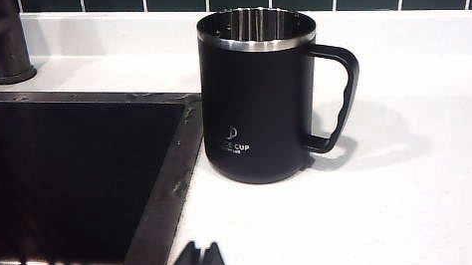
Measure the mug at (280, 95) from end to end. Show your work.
Physical size ≈ 12.9 cm
Endpoints: (275, 8), (286, 179)
Size in the image = √((286 − 275)² + (179 − 8)²) = 171 px
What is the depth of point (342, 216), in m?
0.296
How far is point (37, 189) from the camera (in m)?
0.484
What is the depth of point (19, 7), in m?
0.564
